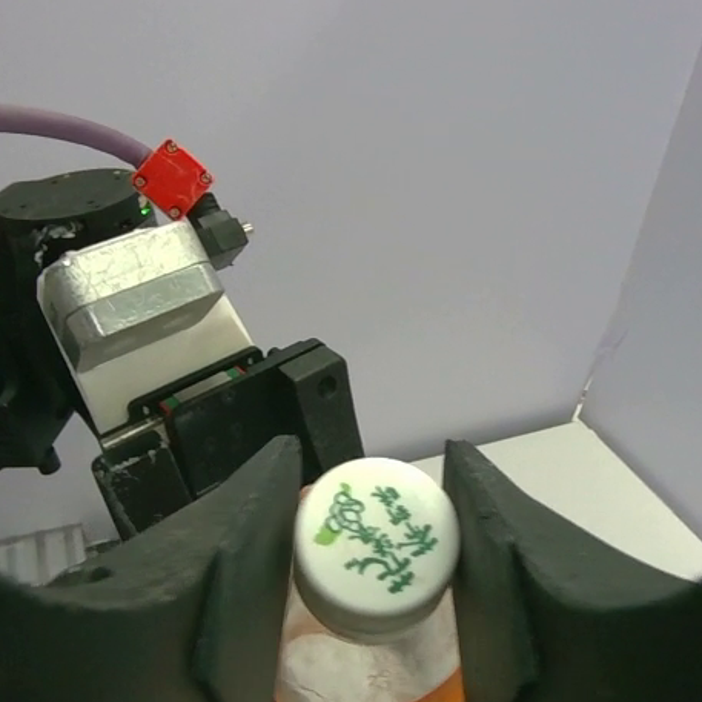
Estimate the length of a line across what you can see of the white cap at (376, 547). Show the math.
Real span ≈ 3.1 cm
Endpoints: (376, 458), (376, 639)
Span in the image = 639 − 458 = 181 px
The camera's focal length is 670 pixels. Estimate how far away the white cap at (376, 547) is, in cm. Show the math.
Distance from the camera = focal length × real span ÷ span in the image = 670 × 3.1 ÷ 181 = 11.5 cm
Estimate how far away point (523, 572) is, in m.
0.08
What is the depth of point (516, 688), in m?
0.07
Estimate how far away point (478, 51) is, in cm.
64.5
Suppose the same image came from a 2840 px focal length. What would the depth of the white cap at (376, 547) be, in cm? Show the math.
Distance from the camera = focal length × real span ÷ span in the image = 2840 × 3.1 ÷ 181 = 48.6 cm
